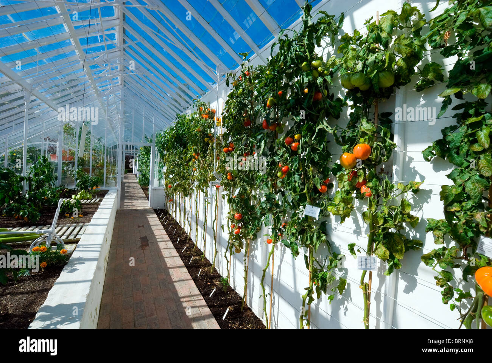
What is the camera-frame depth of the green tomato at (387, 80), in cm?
124.2
